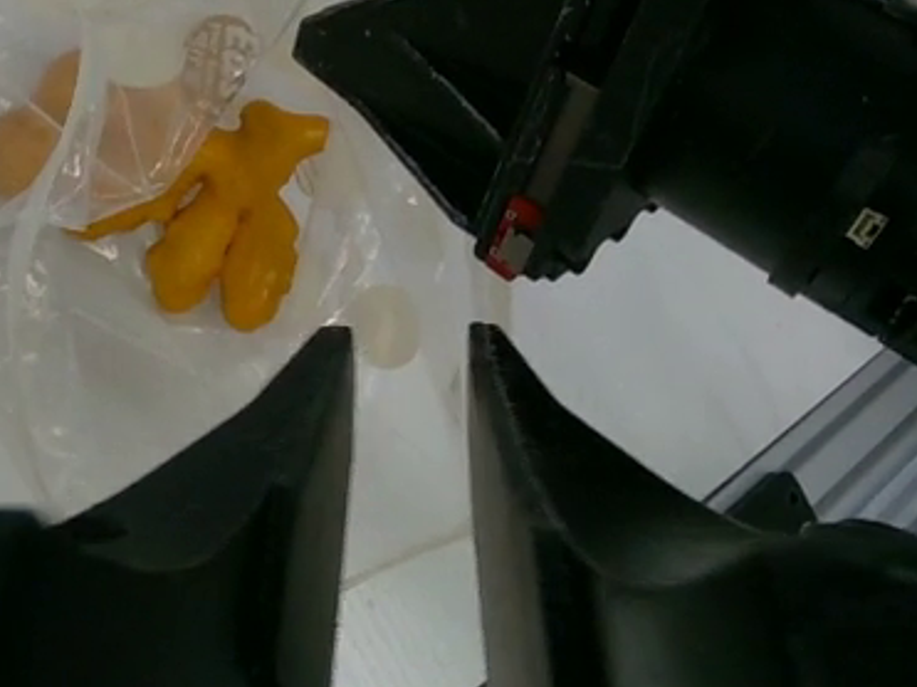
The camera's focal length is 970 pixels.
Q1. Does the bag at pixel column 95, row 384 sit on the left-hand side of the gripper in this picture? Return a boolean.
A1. true

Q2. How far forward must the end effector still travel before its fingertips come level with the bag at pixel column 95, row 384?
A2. Looks like 11.4 cm.

